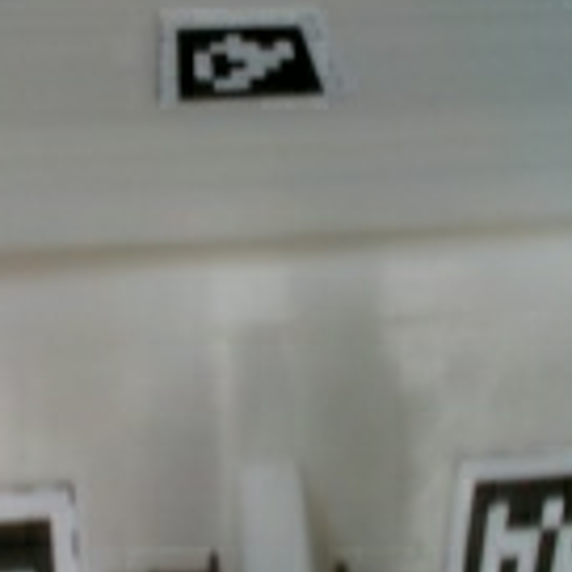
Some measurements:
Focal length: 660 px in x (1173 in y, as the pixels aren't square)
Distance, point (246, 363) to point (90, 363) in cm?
about 1.8 centimeters
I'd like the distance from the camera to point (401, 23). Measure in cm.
about 9.3 centimeters
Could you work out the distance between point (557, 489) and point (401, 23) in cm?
about 4.0 centimeters
